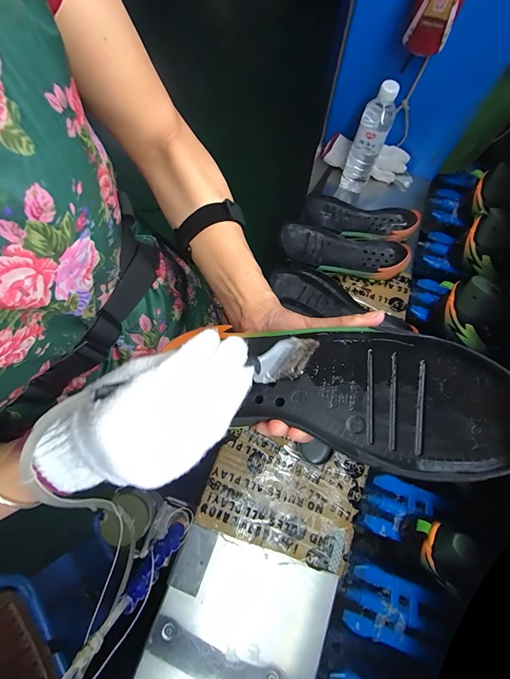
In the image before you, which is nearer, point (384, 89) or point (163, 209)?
point (163, 209)

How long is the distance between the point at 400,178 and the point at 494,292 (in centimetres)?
36.7

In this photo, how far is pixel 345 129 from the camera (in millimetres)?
717

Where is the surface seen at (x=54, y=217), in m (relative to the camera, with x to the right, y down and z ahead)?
(-0.109, -0.067, 0.172)

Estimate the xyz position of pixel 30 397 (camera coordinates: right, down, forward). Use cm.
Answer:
(-21.1, 5.5, 29.6)

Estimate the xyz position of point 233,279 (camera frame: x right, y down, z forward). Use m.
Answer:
(-0.021, -0.060, 0.318)

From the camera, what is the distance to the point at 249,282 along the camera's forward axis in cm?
31.6

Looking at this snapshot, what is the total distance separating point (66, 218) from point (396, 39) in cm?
70.0

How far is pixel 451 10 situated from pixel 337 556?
824 mm

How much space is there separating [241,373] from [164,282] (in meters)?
0.19

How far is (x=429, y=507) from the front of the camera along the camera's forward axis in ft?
1.76

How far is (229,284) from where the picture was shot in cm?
32.0

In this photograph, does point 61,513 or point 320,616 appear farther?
point 61,513

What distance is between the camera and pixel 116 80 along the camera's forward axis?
0.769 ft

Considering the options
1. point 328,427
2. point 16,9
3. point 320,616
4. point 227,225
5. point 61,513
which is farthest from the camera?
point 61,513

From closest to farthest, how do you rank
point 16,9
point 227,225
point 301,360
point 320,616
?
point 16,9, point 301,360, point 227,225, point 320,616

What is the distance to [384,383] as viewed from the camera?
0.24 metres

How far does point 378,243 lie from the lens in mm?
652

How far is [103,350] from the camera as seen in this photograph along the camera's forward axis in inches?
12.26

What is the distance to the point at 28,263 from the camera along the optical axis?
0.17 metres

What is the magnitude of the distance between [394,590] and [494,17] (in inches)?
39.53

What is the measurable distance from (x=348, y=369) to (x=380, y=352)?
27mm

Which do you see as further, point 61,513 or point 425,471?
point 61,513
